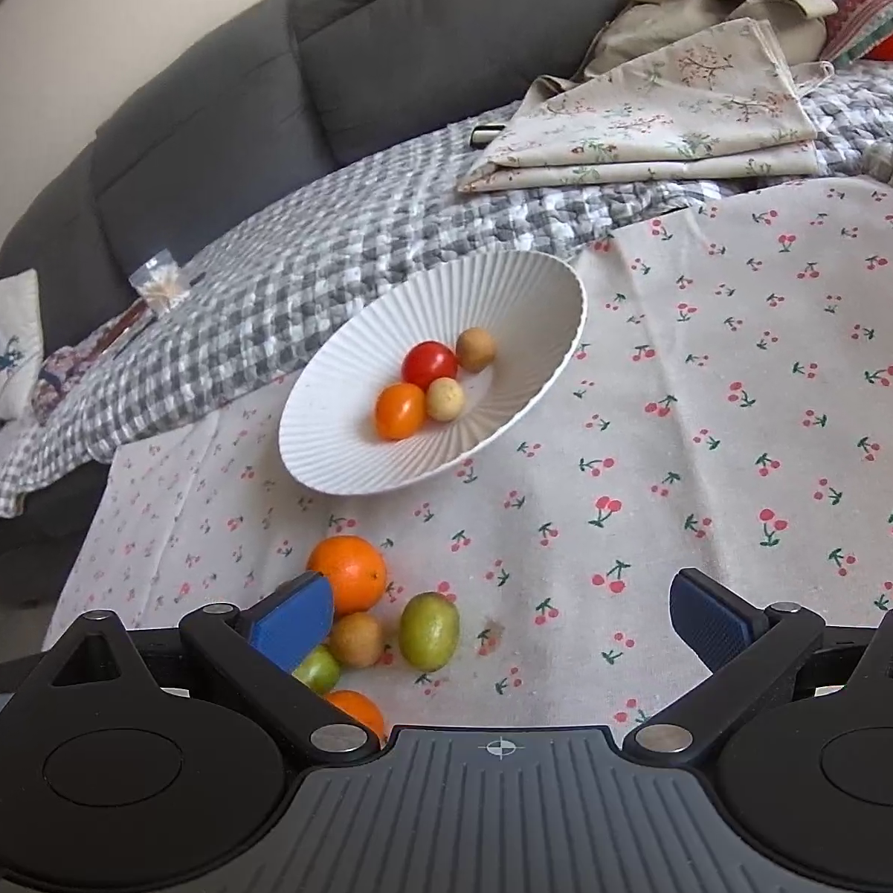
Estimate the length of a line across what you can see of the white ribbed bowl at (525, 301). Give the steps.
Physical span ≈ 21.2 cm
Edges: (288, 471), (575, 273)
Span in the image = √((575 − 288)² + (471 − 273)²) = 349 px
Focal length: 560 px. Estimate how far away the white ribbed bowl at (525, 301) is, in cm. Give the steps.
Distance from the camera = focal length × physical span / span in the image = 560 × 21.2 / 349 = 34.0 cm
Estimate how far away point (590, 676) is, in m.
0.203
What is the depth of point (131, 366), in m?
0.562
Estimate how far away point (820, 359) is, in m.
0.252
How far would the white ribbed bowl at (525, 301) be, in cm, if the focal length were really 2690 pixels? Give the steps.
Distance from the camera = focal length × physical span / span in the image = 2690 × 21.2 / 349 = 163.4 cm
